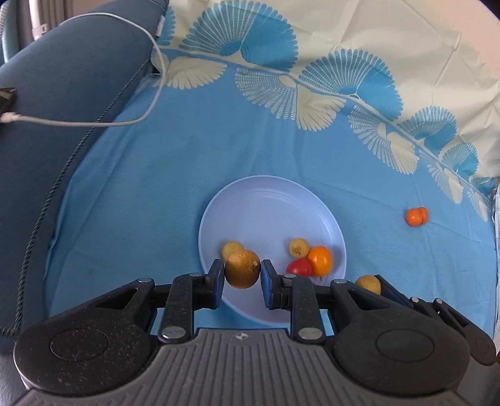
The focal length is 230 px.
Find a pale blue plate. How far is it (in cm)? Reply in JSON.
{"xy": [268, 206], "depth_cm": 31.1}
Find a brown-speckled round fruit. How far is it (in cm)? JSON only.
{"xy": [242, 268], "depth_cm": 13.7}
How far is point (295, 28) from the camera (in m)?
0.379
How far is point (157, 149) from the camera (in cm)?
31.5
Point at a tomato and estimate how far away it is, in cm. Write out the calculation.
Location: (299, 267)
Opposite edges: (288, 264), (312, 268)
Apparent size = √((312 − 288)² + (268 − 264)²) = 24 px
Actual size ≈ 2.9 cm
Depth = focal length × actual size / apparent size = 230 × 2.9 / 24 = 27.8 cm
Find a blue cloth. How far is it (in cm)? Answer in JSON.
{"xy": [150, 187], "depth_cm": 28.5}
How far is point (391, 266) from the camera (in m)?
0.324
